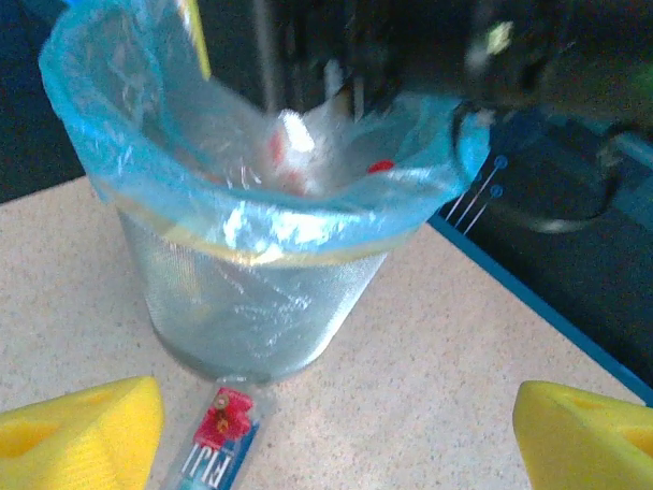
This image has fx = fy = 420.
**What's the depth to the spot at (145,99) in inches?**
approx. 12.6 inches

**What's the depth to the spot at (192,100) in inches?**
approx. 14.3 inches

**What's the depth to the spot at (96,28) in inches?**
approx. 10.3 inches

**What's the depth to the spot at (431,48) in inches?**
approx. 5.7 inches

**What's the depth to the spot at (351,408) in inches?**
approx. 17.1 inches

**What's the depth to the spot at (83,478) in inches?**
approx. 2.7 inches

